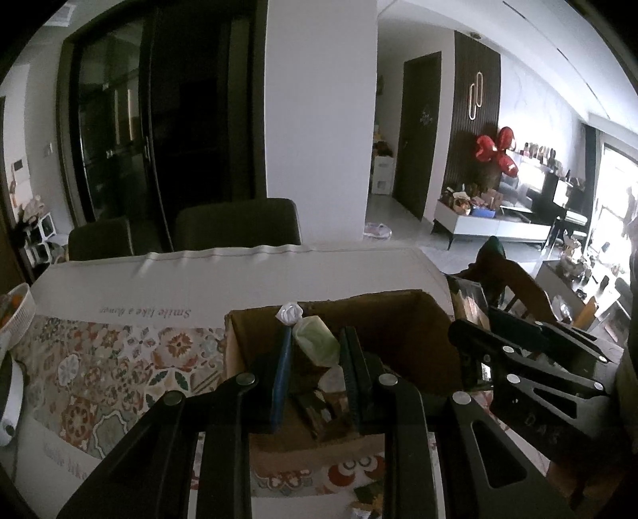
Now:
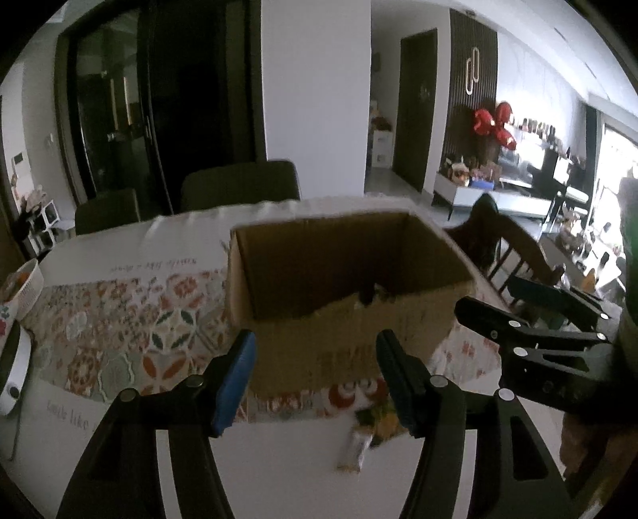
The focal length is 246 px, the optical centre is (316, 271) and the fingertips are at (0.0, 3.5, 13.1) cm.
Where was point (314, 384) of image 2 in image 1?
[314, 464]
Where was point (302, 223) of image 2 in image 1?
[304, 307]
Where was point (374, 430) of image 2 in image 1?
[372, 507]
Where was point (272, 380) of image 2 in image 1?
[272, 459]
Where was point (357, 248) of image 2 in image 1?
[363, 328]
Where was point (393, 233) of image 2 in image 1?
[402, 310]
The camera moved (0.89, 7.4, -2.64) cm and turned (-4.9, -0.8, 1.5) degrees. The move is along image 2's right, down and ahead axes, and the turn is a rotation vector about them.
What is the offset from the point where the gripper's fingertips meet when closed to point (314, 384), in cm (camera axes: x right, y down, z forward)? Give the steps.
Match in image 1: (314, 464)
Lens distortion: too large to triangulate
Estimated depth: about 25.8 cm
Right of the camera: about -0.2 cm
Down from the camera: about 12.8 cm
From the fingertips = (right, down, depth) - fingertips = (-0.2, 12.8, 25.8) - (0.0, 3.5, 13.1) = (-0.2, 9.3, 12.7) cm
If I closed now, would that point be between the fingertips? no
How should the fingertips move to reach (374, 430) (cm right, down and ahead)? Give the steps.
Match in image 1: (372, 507)
Lens distortion: too large to triangulate
Estimated depth: about 22.3 cm
Right of the camera: about 6.4 cm
Down from the camera: about 17.4 cm
From the fingertips = (right, down, depth) - fingertips = (6.4, 17.4, 22.3) - (0.0, 3.5, 13.1) = (6.4, 13.9, 9.2) cm
If I closed now, would that point be between the fingertips? no
